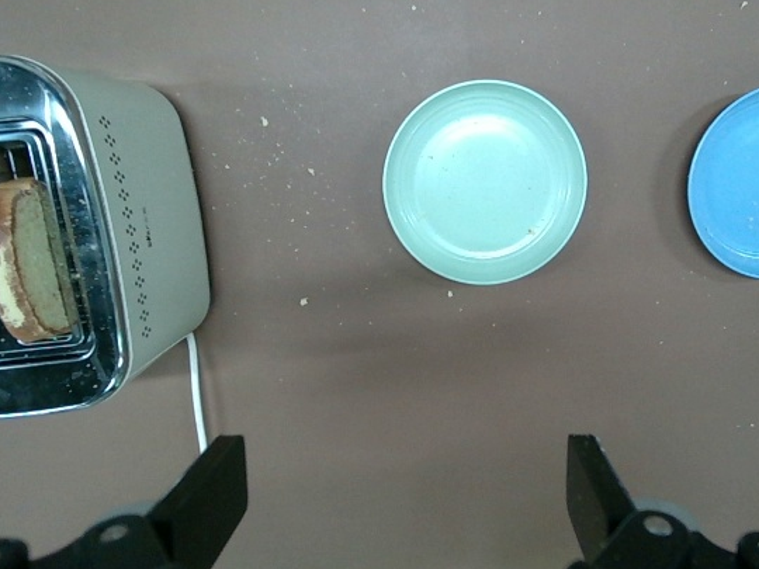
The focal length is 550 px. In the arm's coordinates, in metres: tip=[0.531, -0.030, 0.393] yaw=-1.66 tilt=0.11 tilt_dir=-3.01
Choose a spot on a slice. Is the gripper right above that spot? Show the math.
Slice: at (31, 290)
Where the gripper would land: (422, 225)
Error right in the image ~ -0.241 m
Error up in the image ~ 0.003 m
Image right, in the arm's axes = (cos(yaw), sin(yaw)) = (cos(-1.66), sin(-1.66)) = (-0.089, -0.996)
Image up, in the arm's axes = (-sin(yaw), cos(yaw)) = (0.996, -0.089)
Move = error right * image right + error up * image up = -0.241 * (-0.089, -0.996) + 0.003 * (0.996, -0.089) = (0.024, 0.240) m
New position = tip + move = (0.531, -0.030) + (0.024, 0.240) = (0.555, 0.210) m
Length of the move = sqrt(0.024**2 + 0.240**2) = 0.241 m
Lined up (within 0.02 m)? 0.241 >= 0.02, so no
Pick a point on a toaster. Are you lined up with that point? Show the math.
Toaster: at (99, 136)
Where the gripper would land: (422, 225)
Error right in the image ~ -0.221 m
Error up in the image ~ 0.096 m
Image right, in the arm's axes = (cos(yaw), sin(yaw)) = (cos(-1.66), sin(-1.66)) = (-0.089, -0.996)
Image up, in the arm's axes = (-sin(yaw), cos(yaw)) = (0.996, -0.089)
Move = error right * image right + error up * image up = -0.221 * (-0.089, -0.996) + 0.096 * (0.996, -0.089) = (0.115, 0.212) m
New position = tip + move = (0.531, -0.030) + (0.115, 0.212) = (0.646, 0.182) m
Length of the move = sqrt(0.115**2 + 0.212**2) = 0.241 m
Lined up (within 0.02 m)? 0.241 >= 0.02, so no
